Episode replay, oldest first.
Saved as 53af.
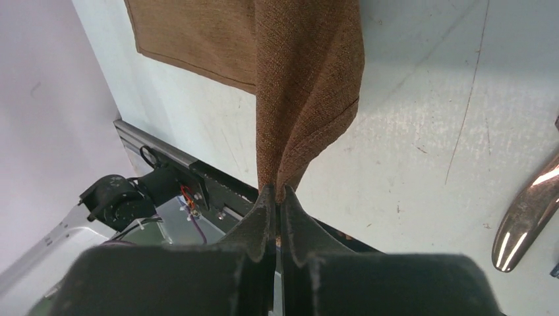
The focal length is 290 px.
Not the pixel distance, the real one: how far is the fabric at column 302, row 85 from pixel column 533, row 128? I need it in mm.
I'd say 120 mm.

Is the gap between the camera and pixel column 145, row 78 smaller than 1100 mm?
yes

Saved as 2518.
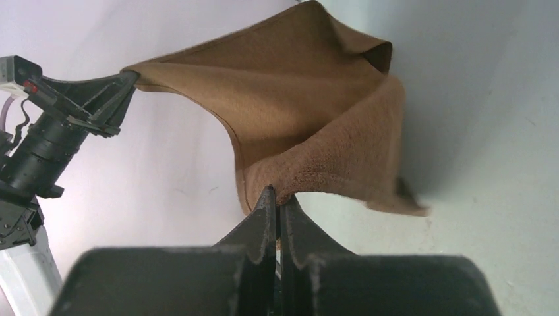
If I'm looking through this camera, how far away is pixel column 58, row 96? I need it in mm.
Approximately 358 mm.

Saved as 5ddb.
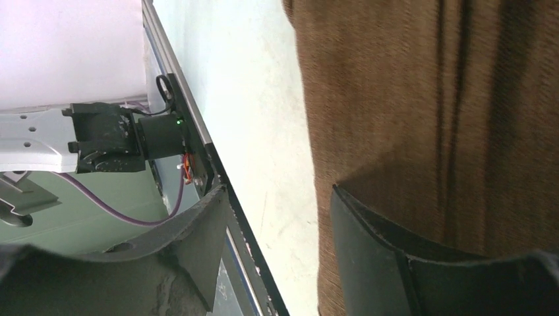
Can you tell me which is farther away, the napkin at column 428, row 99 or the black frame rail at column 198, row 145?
My answer is the black frame rail.

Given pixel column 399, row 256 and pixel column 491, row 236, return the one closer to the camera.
The closer one is pixel column 399, row 256.

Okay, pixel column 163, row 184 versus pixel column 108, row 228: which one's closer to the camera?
Pixel column 163, row 184 is the nearer one.

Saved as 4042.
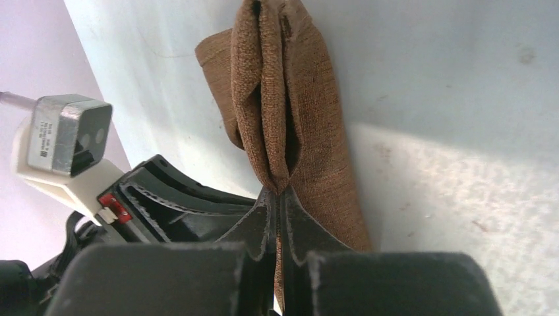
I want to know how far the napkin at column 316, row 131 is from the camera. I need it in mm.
Somewhere near 149 mm.

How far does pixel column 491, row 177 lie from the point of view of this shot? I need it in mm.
Roughly 120 mm.

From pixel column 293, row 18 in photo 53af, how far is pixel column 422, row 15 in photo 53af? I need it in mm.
I'd say 71 mm.

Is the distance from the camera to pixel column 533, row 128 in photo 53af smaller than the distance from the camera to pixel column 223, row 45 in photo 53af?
yes

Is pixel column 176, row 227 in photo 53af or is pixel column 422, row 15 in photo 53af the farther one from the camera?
Pixel column 176, row 227 in photo 53af is farther.

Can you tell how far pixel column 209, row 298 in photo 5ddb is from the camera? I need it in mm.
That's 110 mm.

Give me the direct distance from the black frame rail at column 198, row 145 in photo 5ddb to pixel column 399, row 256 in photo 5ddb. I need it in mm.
Around 360 mm.

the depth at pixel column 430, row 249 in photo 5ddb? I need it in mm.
About 70 mm from the camera.

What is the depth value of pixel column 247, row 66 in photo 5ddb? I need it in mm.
Its depth is about 237 mm.

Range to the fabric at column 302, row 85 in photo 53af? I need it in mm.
156 mm or so.

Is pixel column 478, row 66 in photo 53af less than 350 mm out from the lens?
yes

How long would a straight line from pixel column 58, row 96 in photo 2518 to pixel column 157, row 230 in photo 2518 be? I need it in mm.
Best guess: 551 mm.

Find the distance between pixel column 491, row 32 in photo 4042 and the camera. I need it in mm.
Approximately 100 mm.

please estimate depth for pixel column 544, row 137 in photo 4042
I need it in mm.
It's about 102 mm away.

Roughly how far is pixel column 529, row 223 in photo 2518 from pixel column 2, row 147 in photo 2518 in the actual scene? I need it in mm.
Roughly 627 mm.

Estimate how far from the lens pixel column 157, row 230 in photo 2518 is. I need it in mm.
Around 821 mm.

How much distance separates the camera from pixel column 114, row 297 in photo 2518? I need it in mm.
Depth: 30 mm.

